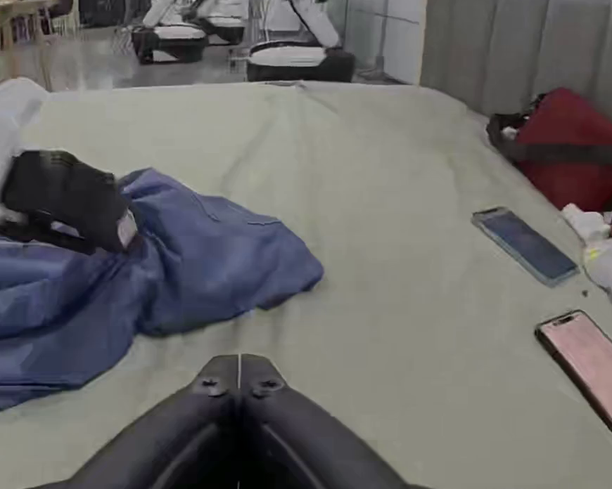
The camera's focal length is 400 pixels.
Q: depth from camera for the spot at (83, 216)
I need it in m.
A: 0.207 m
Q: Q: distance between the spot at (1, 330) and the spot at (21, 357)? I need it in m.
A: 0.029 m
Q: Estimate the camera's range to the spot at (375, 246). I need it in m.
A: 0.434 m
Q: Has the spot at (73, 410) got more than 0.5 m of space between it and the camera?
A: no
Q: the spot at (407, 20) or the spot at (2, 332) nearer to camera
A: the spot at (2, 332)
Q: distance the spot at (407, 20) and the spot at (375, 246)
I need it in m.
A: 3.000 m
